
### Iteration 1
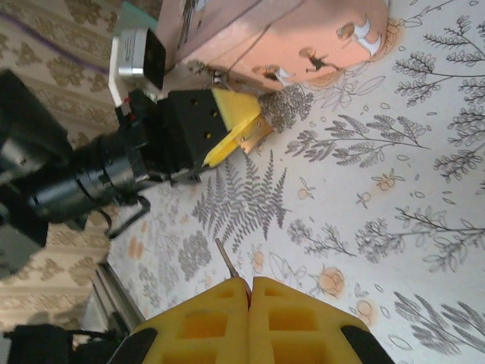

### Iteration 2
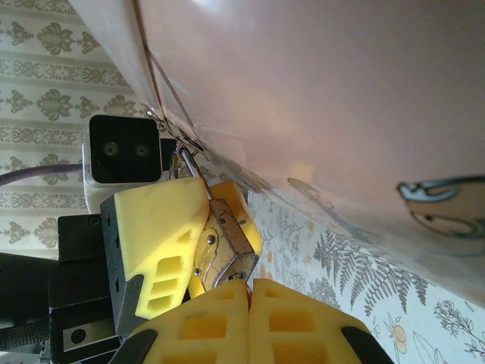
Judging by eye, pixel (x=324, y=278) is 31.2 centimetres from the camera.
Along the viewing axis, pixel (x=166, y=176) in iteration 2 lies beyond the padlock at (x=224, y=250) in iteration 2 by 9.6 centimetres.
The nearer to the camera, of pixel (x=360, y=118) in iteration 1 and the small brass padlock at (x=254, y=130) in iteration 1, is pixel (x=360, y=118) in iteration 1.
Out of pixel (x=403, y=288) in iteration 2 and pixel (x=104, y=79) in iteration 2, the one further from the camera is pixel (x=104, y=79) in iteration 2.
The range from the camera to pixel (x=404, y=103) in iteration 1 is 17.3 centimetres.
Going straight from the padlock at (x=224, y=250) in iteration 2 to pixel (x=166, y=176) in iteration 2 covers 10.9 centimetres.
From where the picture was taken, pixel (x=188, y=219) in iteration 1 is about 36.3 centimetres away.
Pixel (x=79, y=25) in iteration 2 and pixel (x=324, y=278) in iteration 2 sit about 71.6 centimetres from each other.
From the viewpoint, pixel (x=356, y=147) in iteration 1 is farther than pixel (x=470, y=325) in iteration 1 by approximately 6.6 centimetres.
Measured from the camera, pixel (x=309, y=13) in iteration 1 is 17.0 centimetres away.
